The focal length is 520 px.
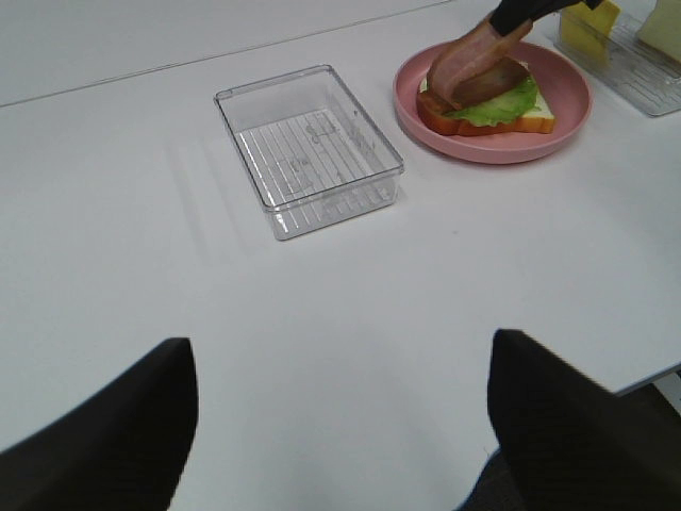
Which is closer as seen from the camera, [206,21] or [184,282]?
[184,282]

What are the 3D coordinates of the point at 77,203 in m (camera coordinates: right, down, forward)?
(-0.256, -0.028, 0.519)

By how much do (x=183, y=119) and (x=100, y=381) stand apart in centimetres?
32.0

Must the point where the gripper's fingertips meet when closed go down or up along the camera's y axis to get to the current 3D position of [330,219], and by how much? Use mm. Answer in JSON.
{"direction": "up", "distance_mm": 43}

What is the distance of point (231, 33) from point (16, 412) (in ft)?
1.781

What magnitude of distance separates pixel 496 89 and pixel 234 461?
0.438 meters

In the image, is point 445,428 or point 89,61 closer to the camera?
point 445,428

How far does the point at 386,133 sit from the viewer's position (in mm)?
577

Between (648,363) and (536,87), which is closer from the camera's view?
(648,363)

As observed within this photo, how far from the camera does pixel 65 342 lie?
0.416 metres

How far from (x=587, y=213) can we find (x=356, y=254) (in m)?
0.219

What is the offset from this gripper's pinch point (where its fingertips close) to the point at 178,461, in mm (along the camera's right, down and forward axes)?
(-32, 15, -13)

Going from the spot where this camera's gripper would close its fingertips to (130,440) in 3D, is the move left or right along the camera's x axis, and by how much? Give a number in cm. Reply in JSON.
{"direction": "left", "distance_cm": 3.3}

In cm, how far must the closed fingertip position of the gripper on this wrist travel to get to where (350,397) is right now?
27.1

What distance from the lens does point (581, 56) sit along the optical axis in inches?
25.55

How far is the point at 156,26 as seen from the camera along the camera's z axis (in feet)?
2.468

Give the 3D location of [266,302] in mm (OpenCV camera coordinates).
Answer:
(-60, 58, 434)

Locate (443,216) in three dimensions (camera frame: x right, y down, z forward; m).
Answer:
(0.098, -0.015, 0.492)

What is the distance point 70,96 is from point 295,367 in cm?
46.7

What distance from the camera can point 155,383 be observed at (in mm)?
95

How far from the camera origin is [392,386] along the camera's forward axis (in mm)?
382

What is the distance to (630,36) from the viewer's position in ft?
2.252

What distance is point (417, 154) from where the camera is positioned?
551mm

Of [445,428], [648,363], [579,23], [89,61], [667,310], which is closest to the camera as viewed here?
[445,428]

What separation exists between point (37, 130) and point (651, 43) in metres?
0.740

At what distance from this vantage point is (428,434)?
35.9 centimetres

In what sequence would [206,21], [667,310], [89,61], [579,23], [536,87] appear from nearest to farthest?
[667,310]
[536,87]
[579,23]
[89,61]
[206,21]
